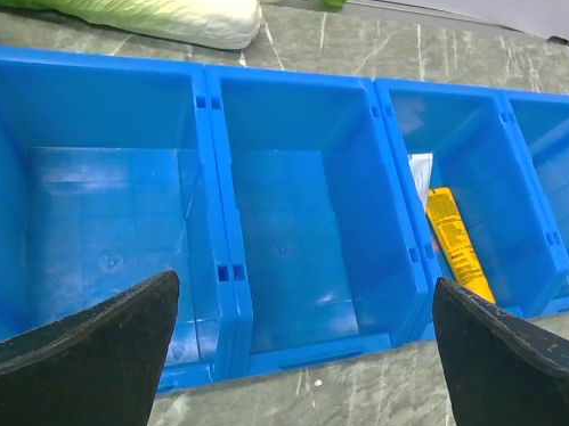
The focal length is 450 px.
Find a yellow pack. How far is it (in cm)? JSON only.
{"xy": [444, 215], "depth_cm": 50.9}
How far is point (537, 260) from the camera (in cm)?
43.2
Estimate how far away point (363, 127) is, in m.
0.409
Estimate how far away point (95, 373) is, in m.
0.096
